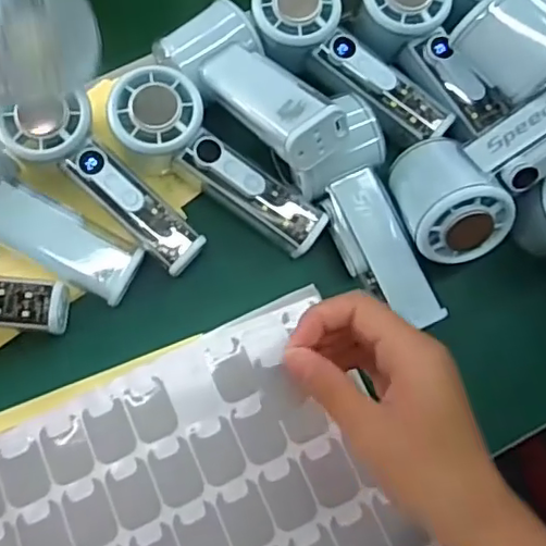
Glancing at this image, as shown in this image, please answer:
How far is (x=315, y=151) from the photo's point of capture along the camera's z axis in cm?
34.5

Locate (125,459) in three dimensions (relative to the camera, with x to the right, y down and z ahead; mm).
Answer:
(-88, 105, 380)

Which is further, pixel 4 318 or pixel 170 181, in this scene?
pixel 170 181

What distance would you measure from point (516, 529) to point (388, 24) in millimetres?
287

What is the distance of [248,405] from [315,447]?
45mm

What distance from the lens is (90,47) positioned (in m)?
0.264

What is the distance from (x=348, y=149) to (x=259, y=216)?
0.070m

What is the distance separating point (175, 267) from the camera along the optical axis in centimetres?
38.0

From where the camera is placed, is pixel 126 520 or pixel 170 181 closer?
pixel 126 520

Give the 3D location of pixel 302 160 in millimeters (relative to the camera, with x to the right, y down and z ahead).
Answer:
(15, -64, 343)

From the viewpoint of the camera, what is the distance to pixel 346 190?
397 millimetres

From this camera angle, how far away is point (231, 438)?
387 millimetres

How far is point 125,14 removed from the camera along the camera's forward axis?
1.017 meters

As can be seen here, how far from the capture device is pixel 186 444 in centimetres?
38.4

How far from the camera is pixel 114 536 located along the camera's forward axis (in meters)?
0.372

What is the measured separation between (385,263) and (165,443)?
169mm

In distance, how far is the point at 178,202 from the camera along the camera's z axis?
0.418 metres

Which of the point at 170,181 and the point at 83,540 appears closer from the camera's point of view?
the point at 83,540

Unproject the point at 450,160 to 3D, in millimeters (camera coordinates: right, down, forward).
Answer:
(106, -71, 385)

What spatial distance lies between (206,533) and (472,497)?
15.6 centimetres

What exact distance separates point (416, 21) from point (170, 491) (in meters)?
0.326
